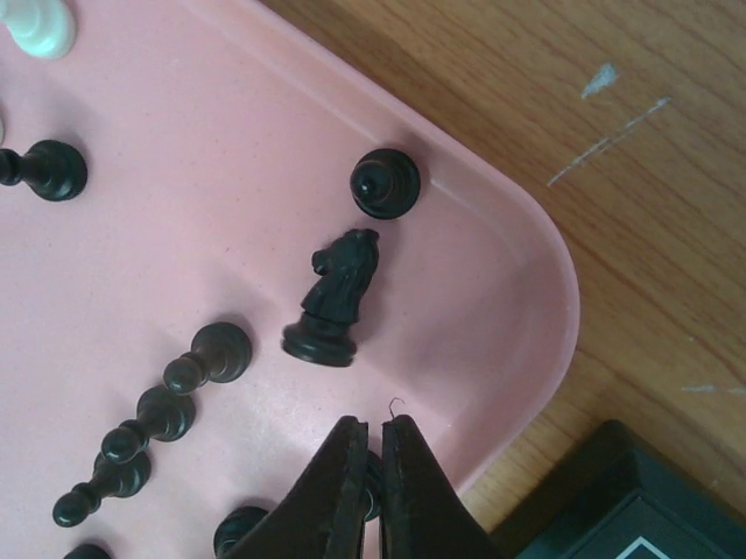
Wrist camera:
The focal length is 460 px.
Give the horizontal offset in the image from the fingertips to the pink tray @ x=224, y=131.
1: left 3.8 centimeters 2: right 3.8 centimeters
1
Give the horizontal offset in the image from the fingertips to the black pawn @ x=53, y=168.
1: right 8.2 centimeters 2: left 8.2 centimeters
2
Give me the range from the camera to the pink tray.
1: 11.1 centimeters 2: 6.5 centimeters
1
vertical offset, wrist-cam image, gripper line to the black pawn @ x=53, y=168
1: up 4.8 centimeters 2: down 4.8 centimeters
1
Tell me whether the jaws would still fall short of the black pawn @ x=53, y=168 once pushed 7 centimeters along their axis.
1: No 2: Yes
1
